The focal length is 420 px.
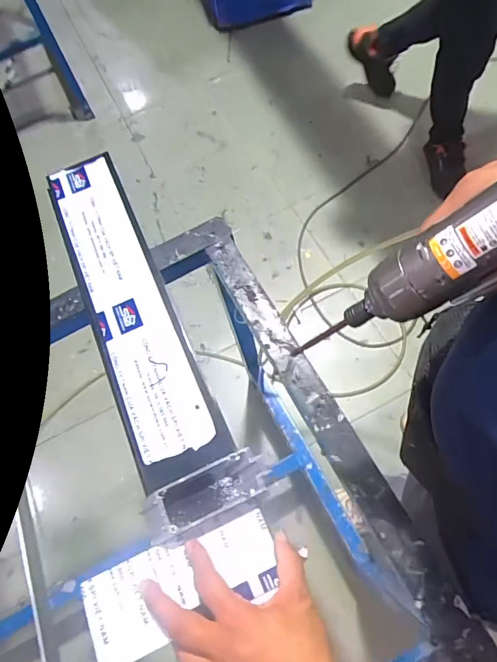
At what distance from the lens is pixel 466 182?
0.944 feet

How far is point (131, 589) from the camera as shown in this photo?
1.347 feet

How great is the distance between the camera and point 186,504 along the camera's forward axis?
43.7cm

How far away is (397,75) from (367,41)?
0.624 ft

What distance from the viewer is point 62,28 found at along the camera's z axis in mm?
1866

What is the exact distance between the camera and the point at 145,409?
48.0 centimetres

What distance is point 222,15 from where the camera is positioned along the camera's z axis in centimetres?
220.6

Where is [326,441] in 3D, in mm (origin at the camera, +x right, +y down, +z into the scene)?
(92, 130, 498)

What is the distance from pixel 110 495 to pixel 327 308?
927mm

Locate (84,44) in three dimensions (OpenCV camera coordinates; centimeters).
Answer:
(-75.4, -132.1, 194.8)

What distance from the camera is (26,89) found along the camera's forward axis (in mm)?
1966

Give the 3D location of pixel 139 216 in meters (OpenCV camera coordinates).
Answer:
(-0.437, -0.460, 1.697)

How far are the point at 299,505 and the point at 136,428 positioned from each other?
0.909 metres

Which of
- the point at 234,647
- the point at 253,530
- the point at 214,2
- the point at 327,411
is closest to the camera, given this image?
the point at 234,647

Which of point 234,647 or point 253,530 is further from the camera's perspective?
point 253,530

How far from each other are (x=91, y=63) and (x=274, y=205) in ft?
3.974

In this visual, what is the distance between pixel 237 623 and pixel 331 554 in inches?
37.65

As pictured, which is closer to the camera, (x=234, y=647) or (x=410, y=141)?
(x=234, y=647)

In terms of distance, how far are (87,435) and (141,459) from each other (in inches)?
39.26

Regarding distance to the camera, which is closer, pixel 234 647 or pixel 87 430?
pixel 234 647

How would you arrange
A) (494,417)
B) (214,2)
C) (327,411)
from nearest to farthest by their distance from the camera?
1. (494,417)
2. (327,411)
3. (214,2)

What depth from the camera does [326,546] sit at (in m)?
1.207

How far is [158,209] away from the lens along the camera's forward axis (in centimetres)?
168.6
